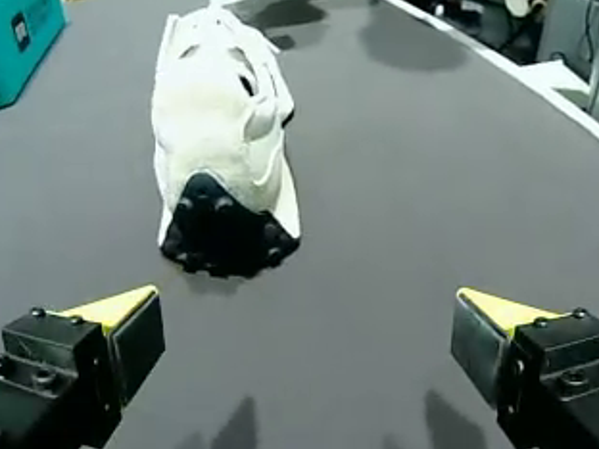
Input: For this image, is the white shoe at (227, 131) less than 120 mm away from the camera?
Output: No
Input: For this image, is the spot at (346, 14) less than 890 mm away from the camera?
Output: Yes
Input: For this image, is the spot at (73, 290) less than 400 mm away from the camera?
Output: Yes
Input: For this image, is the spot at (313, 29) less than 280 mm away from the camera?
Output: No
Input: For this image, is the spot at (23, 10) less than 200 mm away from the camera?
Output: No
